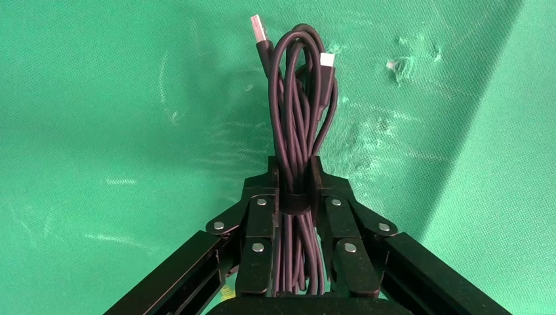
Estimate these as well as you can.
- Distance from camera to the spot at pixel 158,112: does it exceed 50 cm?
- No
- At what distance from the camera does the spot at pixel 160,136 appear? Use cm. Tell me briefly.
- About 21.6 cm.
- Check whether the distance from the camera to the spot at pixel 4,216 is below 10 cm.
- No
- Work out how far the spot at pixel 61,44 is from the camera's viewpoint. Use cm. Tell me briefly.
- Roughly 20.5 cm from the viewpoint.
- how about the spot at pixel 334,161, is it farther than 50 cm from the camera
- No
- Find the distance between the spot at pixel 55,149 and the camera. Use cm. Tell me briefly.
- Roughly 21.8 cm.
- Please report the distance between the lens and the spot at pixel 289,122. Use cm. Answer in a sentence.
- The camera is 14.7 cm from the spot at pixel 289,122.
- How far is it from the spot at pixel 334,161 over to the spot at pixel 61,44? Use cm. Tell me briefly.
- ~21.7 cm
